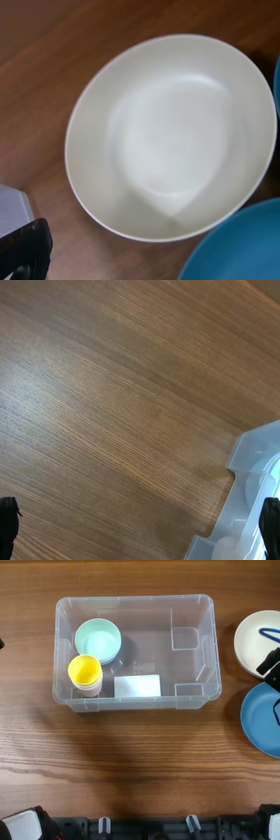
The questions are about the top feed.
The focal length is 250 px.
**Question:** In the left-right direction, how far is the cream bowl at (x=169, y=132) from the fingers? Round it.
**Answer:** Left 1 centimeter.

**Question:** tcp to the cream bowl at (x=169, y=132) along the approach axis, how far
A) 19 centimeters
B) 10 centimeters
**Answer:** A)

